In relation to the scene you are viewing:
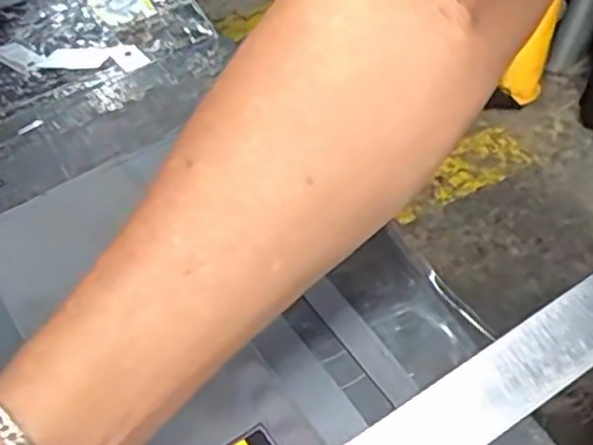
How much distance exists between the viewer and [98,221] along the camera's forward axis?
1.134 ft

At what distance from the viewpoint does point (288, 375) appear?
29.8cm

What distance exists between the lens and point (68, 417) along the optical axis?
21.1 centimetres

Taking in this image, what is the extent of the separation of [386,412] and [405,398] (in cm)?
1.0

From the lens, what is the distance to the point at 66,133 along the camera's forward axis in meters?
0.38

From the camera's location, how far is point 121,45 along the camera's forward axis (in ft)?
1.46

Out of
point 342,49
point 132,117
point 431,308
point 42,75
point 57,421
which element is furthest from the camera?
point 42,75

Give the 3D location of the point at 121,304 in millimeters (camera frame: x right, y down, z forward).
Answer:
(-55, 26, 217)

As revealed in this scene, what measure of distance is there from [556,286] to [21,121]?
116.2cm

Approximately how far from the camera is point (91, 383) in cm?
21.3

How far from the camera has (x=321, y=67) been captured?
23.1 centimetres

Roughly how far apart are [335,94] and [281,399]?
5.20 inches

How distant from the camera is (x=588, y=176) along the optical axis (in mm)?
1523

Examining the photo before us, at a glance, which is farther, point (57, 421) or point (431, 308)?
point (431, 308)

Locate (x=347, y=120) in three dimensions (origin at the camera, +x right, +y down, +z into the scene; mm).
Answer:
(16, -33, 232)

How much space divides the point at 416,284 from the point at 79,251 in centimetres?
16.4

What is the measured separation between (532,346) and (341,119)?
0.462ft

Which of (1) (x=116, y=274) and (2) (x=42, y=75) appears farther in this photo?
(2) (x=42, y=75)

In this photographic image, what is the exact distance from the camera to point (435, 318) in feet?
1.03

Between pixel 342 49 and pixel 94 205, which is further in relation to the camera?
pixel 94 205

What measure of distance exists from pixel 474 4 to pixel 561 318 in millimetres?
145

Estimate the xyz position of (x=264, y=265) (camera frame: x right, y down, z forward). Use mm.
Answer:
(-11, 14, 232)

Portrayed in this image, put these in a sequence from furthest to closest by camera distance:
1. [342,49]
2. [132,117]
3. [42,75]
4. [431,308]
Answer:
[42,75], [132,117], [431,308], [342,49]
